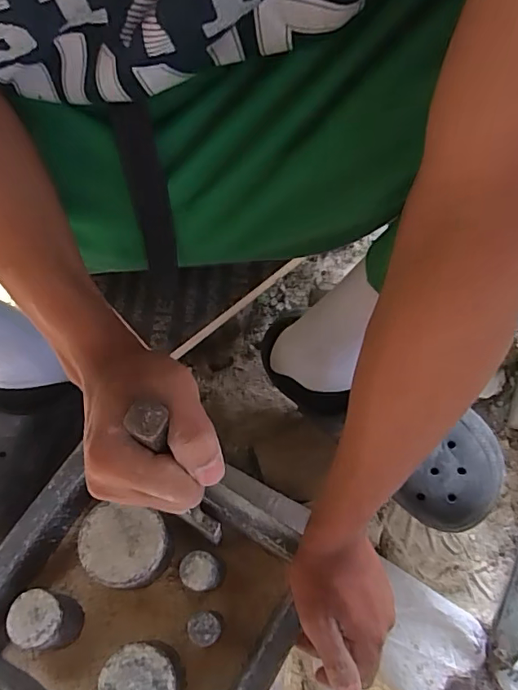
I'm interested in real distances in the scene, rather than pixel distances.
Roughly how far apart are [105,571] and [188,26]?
1.204 feet

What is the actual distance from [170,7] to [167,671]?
1.334 ft

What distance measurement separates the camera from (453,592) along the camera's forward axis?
476 mm

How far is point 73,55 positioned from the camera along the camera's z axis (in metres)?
0.285

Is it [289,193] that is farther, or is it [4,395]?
[4,395]

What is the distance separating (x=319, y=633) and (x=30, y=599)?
22.8 cm

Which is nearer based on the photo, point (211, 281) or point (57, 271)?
point (57, 271)

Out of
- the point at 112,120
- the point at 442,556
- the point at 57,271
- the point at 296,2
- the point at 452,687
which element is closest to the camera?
the point at 296,2

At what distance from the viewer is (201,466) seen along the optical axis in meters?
0.236

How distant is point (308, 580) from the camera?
35.3 cm

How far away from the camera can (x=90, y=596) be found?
1.375 feet

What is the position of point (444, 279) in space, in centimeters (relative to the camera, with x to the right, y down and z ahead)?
(7.7, -2.6, 22.0)

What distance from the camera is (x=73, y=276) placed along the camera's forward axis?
11.43 inches

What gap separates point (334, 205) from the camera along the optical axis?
0.333 m

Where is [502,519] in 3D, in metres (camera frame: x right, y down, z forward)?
(0.249, 0.182, 0.516)

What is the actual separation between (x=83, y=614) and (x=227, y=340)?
343mm

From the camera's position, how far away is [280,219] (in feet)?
1.187

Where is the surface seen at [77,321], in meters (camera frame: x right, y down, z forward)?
(-0.105, -0.012, 0.281)

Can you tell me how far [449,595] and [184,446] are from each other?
1.256 ft

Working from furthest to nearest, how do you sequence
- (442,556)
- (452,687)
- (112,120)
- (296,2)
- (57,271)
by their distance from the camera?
(442,556)
(452,687)
(112,120)
(57,271)
(296,2)

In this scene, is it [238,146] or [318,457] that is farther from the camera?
[318,457]

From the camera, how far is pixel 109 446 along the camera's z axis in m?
0.233

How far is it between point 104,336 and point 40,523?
214 mm
